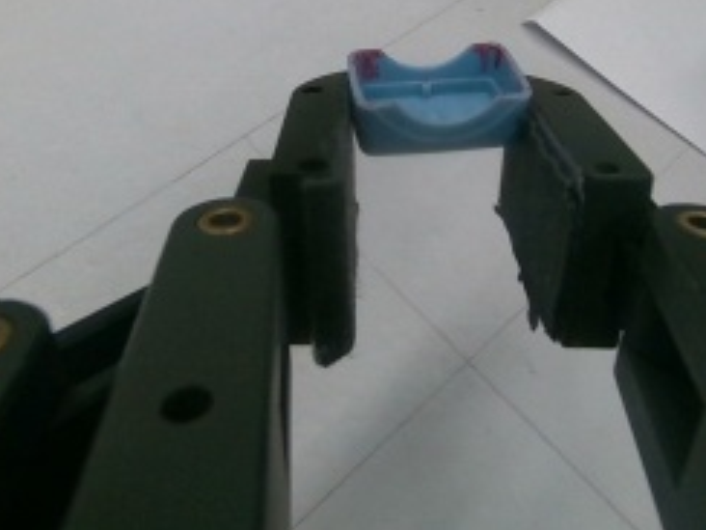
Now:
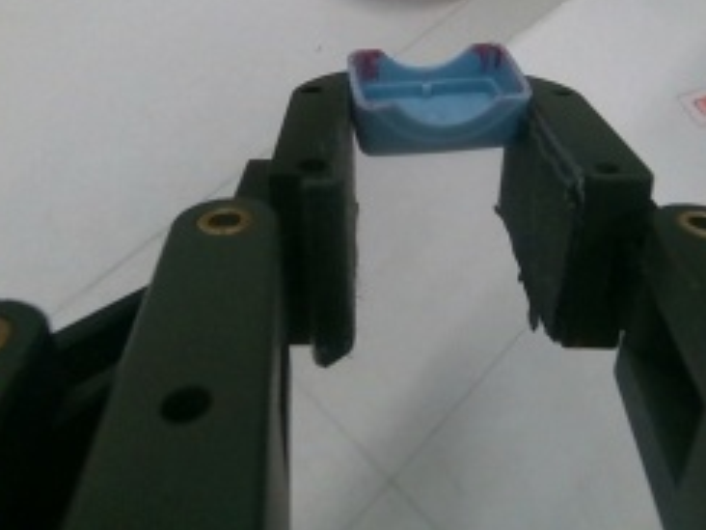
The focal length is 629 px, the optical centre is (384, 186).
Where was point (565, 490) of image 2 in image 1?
hidden
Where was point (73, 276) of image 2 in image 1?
[162, 167]
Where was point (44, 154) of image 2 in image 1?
[132, 60]
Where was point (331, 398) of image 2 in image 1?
[410, 288]
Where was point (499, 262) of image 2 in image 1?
hidden
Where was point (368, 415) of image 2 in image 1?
[447, 305]
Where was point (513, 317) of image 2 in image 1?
hidden
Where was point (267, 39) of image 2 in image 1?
out of view
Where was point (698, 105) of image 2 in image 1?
out of view
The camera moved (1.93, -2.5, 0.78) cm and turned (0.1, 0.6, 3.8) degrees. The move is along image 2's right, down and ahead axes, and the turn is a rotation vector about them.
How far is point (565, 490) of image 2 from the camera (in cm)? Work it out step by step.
Match in image 1: hidden, so can't triangulate
Depth ≈ 13.5 cm
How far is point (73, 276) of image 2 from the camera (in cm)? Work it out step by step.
Match in image 1: (162, 167)
Lens distortion: small
Without the rotation = (162, 167) rotated by (-0.1, -0.6, -3.8) degrees = (154, 183)
Shift in y = 183 - 276 = -93 px
Pixels from centre = 183 - 186 = -3 px
Depth = (focal length × move down - pixels from centre × move ahead) / shift = (629 × (-2.5) - (-3) × 0.78) / (-93) = (-1572.5 - (-2.34)) / (-93) = -1570.16 / (-93) = 16.9 cm
